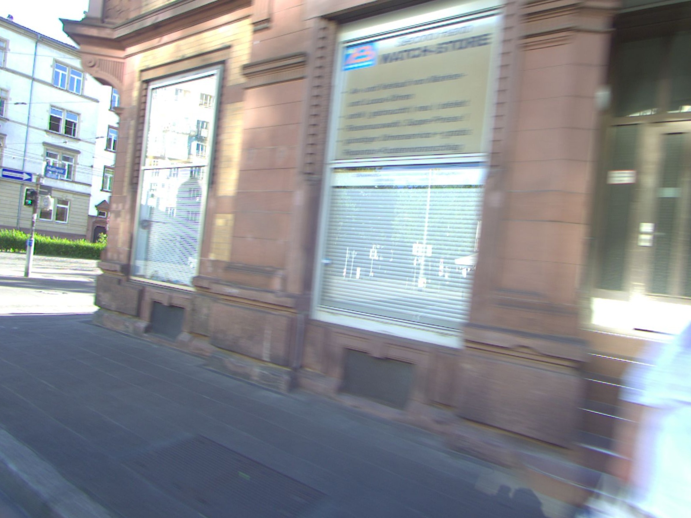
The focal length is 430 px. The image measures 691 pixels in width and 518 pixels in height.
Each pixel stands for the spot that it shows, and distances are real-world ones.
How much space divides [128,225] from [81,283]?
10223mm

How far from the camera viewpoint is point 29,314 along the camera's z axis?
846cm

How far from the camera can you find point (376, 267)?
14.4 ft

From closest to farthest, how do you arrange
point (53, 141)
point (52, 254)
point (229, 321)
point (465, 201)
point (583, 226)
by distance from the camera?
point (583, 226) → point (465, 201) → point (229, 321) → point (52, 254) → point (53, 141)

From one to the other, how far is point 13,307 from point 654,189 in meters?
11.5

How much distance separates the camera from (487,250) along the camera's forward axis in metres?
3.46

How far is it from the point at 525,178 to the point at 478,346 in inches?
52.8

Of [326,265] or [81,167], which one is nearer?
[326,265]

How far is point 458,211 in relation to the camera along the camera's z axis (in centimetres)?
395

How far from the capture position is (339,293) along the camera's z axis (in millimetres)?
4652

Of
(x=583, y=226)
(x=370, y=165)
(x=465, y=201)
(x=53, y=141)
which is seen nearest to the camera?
(x=583, y=226)

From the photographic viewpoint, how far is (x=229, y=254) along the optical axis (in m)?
5.40

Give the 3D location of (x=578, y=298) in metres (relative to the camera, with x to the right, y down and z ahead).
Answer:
(1.77, 0.29, 3.20)

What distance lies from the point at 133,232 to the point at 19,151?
3922cm

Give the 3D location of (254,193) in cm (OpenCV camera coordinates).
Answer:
(-106, -73, 498)

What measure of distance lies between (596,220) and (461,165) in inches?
74.6

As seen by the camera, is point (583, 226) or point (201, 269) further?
point (201, 269)

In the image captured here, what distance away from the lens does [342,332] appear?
4388mm

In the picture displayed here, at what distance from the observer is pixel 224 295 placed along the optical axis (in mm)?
4984

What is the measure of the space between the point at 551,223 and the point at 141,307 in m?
5.81

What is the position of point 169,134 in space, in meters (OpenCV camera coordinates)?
(-2.72, -1.84, 6.68)

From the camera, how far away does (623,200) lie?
4762 mm

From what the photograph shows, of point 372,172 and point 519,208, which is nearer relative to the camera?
point 519,208
